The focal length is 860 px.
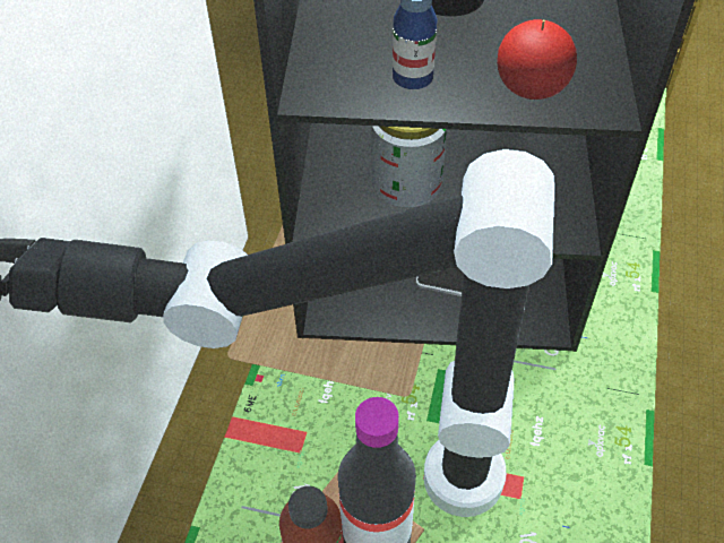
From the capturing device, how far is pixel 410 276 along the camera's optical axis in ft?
2.328

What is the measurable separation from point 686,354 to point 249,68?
60.20 inches

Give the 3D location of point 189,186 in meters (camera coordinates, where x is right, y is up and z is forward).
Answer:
(-0.352, 0.175, 1.777)

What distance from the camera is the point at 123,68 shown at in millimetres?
1407

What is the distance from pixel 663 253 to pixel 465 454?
1.473 meters

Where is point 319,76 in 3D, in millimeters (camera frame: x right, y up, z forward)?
(-43, 201, 887)

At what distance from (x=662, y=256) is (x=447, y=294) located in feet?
3.892

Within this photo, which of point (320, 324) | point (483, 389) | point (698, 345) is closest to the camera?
point (483, 389)

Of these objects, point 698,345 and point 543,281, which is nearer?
point 543,281

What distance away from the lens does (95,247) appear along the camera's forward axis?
32.85 inches

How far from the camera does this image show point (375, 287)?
1.202 meters

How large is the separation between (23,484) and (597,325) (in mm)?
891

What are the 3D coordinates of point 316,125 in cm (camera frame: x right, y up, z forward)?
(-5.9, 19.1, 112.6)

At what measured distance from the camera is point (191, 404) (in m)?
1.936

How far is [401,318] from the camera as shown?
46.03 inches

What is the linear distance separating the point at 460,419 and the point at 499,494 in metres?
0.202

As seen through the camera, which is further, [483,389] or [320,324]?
[320,324]

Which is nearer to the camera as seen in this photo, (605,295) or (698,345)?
(605,295)

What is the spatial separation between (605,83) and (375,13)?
0.871ft

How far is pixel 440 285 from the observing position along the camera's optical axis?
119.2cm

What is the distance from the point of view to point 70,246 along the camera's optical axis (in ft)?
2.722

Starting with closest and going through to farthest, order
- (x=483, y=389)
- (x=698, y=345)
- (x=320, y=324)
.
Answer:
(x=483, y=389) → (x=320, y=324) → (x=698, y=345)

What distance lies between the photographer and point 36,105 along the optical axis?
118.3 centimetres
